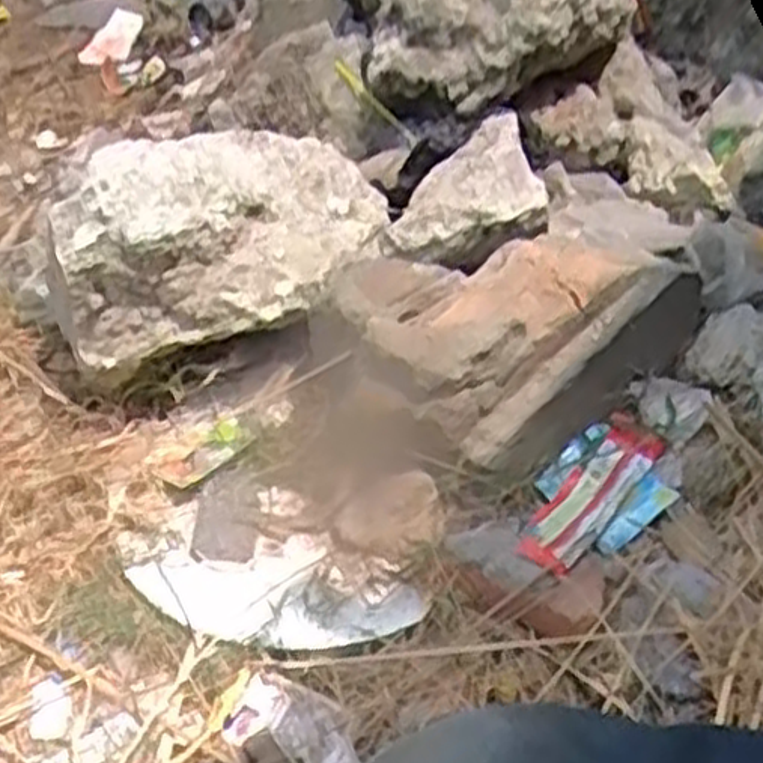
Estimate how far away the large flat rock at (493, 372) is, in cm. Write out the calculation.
Endpoints: (343, 342), (702, 290)
Real size ~ 35.1 cm
Size in pixels = sqrt((702 - 343)**2 + (342 - 290)**2) = 363 px
Focal length ~ 1070 px
Depth = focal length * real size / size in pixels = 1070 * 35.1 / 363 = 103.5 cm
